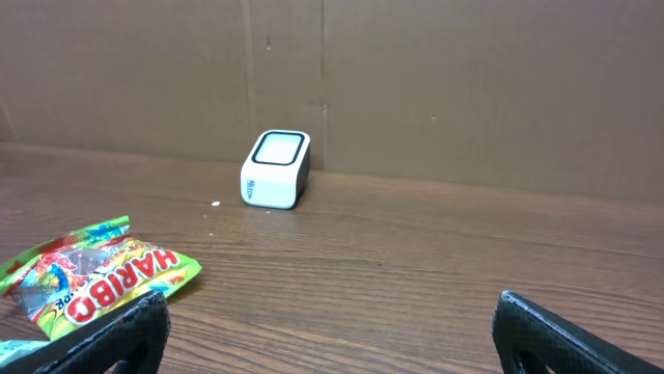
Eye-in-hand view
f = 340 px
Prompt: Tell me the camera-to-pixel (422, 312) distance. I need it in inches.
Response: It's roughly 13.1 inches from the lens.

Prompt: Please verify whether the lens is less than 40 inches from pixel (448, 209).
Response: yes

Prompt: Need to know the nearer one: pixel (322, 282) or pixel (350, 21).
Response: I'd say pixel (322, 282).

